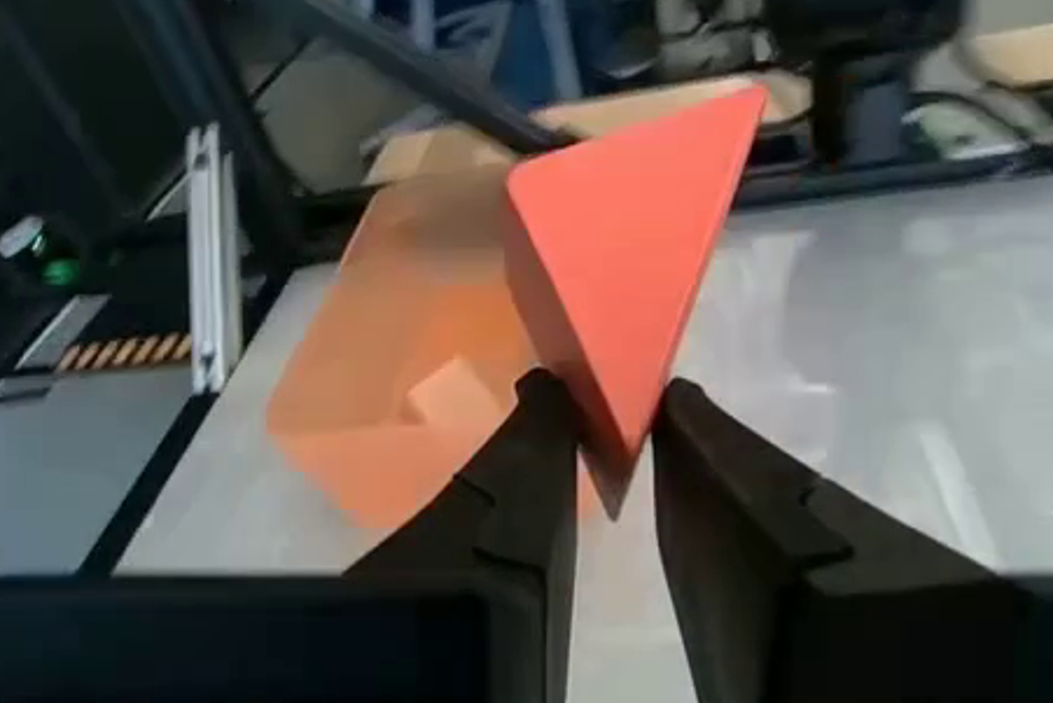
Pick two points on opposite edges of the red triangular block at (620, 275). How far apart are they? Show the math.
Actual span ≈ 2.7 cm
Endpoints: (505, 234), (692, 302)
Span in pixels = √((692 − 505)² + (302 − 234)²) = 199 px
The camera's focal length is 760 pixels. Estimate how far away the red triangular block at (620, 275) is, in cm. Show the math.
Distance from the camera = focal length × actual span / span in pixels = 760 × 2.7 / 199 = 10.3 cm
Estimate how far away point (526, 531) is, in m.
0.06
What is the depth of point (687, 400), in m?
0.10
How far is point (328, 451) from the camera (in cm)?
28.3
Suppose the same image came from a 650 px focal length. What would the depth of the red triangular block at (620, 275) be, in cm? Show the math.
Distance from the camera = focal length × actual span / span in pixels = 650 × 2.7 / 199 = 8.8 cm
